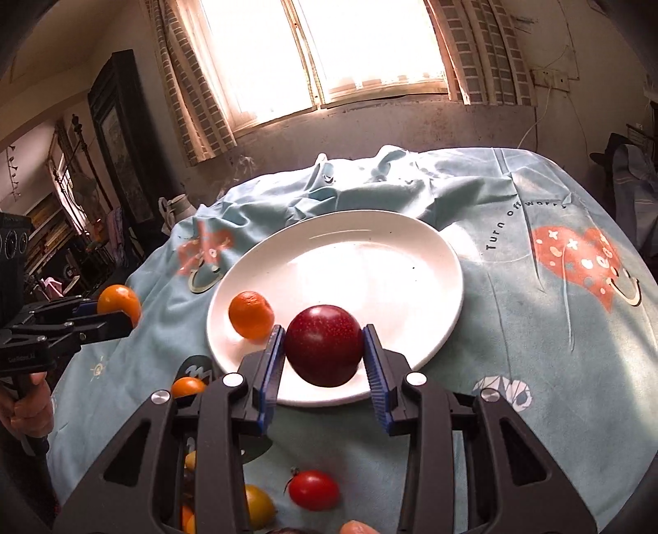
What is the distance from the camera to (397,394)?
73 mm

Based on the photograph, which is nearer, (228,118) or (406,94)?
(406,94)

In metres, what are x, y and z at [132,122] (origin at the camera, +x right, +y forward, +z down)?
(-1.182, 1.004, -0.892)

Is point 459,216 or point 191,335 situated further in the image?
point 459,216

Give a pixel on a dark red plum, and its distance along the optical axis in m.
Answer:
(324, 345), 0.105 m

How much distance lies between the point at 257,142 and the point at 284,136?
0.16 meters

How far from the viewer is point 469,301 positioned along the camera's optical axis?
7.75 inches

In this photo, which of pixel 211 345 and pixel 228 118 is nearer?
pixel 211 345

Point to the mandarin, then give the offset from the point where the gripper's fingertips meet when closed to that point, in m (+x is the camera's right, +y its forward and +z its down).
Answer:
[251, 314], offset (-0.067, 0.085, 0.004)

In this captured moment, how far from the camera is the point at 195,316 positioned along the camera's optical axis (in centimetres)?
29.8

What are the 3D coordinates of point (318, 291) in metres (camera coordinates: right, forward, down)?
(-0.008, 0.268, 0.025)

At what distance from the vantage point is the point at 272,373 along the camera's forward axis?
0.284 ft

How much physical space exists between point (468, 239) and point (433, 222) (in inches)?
2.16

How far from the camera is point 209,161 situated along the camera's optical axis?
1.24 metres

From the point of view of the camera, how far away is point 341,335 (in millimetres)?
107

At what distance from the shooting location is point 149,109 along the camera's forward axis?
1.08 meters

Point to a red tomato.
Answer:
(313, 489)

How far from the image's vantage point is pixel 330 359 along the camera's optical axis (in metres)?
0.10

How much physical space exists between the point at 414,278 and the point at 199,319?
261 millimetres

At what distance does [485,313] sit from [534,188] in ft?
0.85
